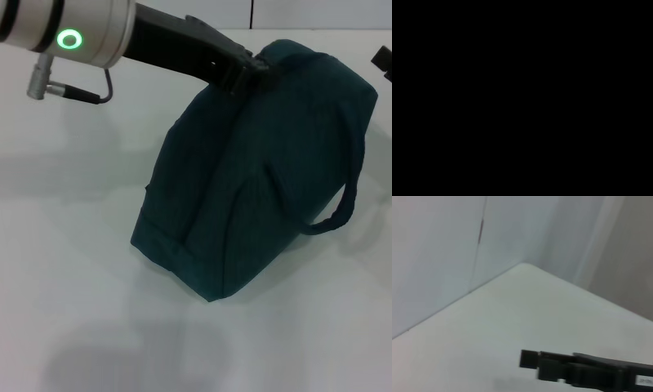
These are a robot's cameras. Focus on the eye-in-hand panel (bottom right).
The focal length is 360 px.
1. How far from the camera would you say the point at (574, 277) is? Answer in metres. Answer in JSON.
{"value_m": 1.218}
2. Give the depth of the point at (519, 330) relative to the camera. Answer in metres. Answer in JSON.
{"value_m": 0.603}
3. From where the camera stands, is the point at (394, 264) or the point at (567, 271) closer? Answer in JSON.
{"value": "point at (394, 264)"}
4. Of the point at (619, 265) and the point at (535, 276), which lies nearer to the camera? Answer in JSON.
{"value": "point at (535, 276)"}
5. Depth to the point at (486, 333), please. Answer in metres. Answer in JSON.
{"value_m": 0.574}
